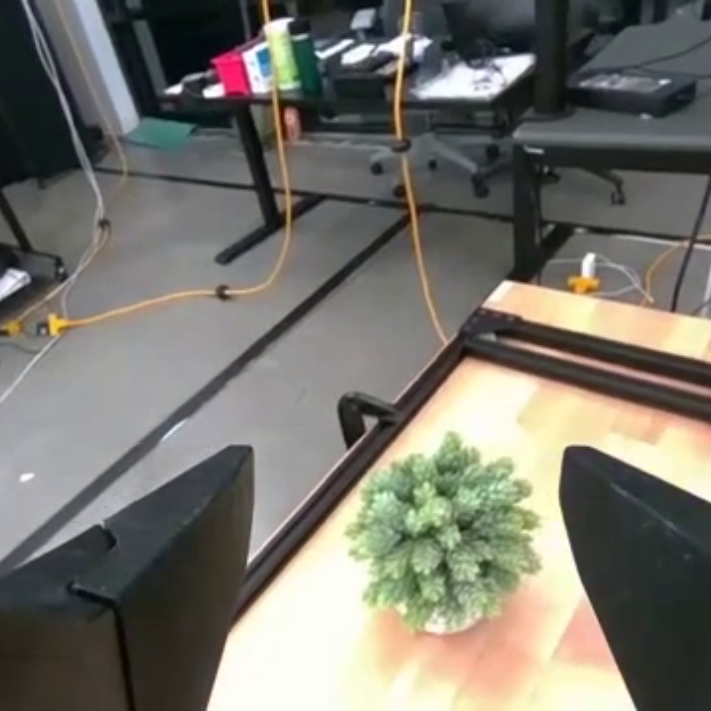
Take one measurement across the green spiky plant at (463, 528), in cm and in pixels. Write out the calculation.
Physical size ≈ 13.0 cm
Opposite edges: (359, 560), (523, 510)
Size in pixels = √((523 − 359)² + (560 − 510)²) = 171 px
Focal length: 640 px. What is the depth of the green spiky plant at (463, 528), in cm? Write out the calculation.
Depth = focal length × physical size / size in pixels = 640 × 13.0 / 171 = 48.7 cm
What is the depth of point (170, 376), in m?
2.583
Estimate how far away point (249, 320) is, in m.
2.815
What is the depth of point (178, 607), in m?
0.074
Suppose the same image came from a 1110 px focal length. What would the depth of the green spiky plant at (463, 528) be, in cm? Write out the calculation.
Depth = focal length × physical size / size in pixels = 1110 × 13.0 / 171 = 84.4 cm
